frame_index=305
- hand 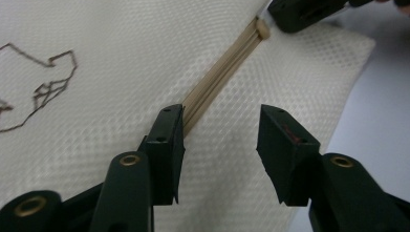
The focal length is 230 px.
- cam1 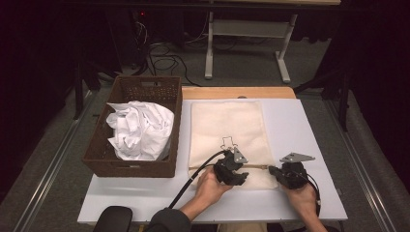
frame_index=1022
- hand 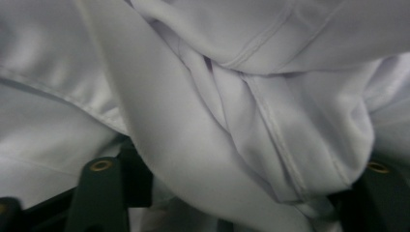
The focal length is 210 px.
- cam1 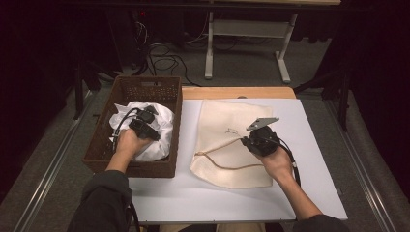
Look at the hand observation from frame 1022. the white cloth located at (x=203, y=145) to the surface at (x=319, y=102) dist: 45 mm
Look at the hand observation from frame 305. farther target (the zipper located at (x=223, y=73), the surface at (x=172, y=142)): The zipper located at (x=223, y=73)
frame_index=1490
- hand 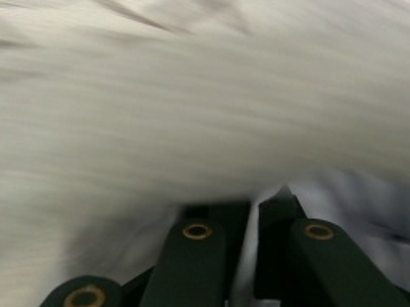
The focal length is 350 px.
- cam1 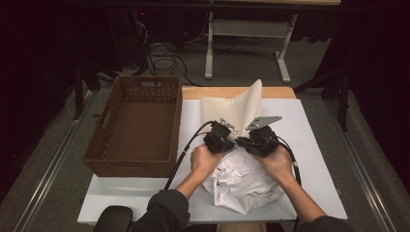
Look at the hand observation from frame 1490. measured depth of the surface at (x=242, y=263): 81 mm
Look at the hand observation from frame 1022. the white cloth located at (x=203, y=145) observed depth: 84 mm
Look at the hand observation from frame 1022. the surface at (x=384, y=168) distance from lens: 70 mm
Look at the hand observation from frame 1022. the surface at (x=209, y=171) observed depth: 80 mm
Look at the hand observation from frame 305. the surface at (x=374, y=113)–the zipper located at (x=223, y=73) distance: 109 mm
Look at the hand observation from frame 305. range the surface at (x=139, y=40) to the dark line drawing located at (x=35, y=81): 72 mm
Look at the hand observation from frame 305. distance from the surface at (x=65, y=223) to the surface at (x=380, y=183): 161 mm
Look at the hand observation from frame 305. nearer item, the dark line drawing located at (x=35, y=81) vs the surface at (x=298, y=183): The surface at (x=298, y=183)
